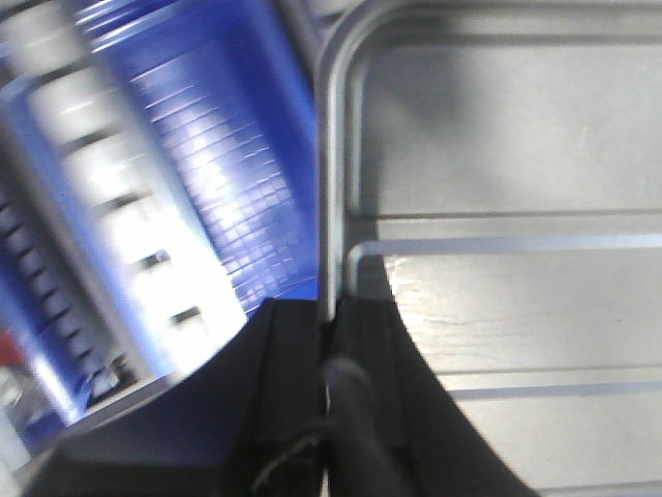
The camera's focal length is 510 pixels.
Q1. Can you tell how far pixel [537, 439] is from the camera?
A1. 153 millimetres

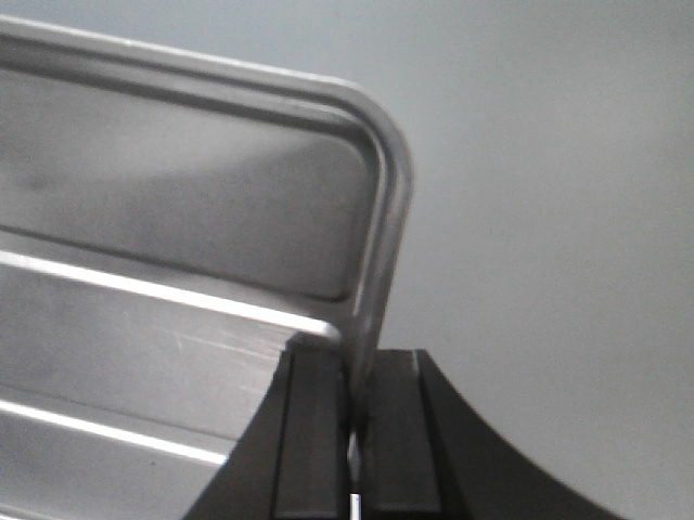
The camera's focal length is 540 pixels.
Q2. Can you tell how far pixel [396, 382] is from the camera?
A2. 100 millimetres

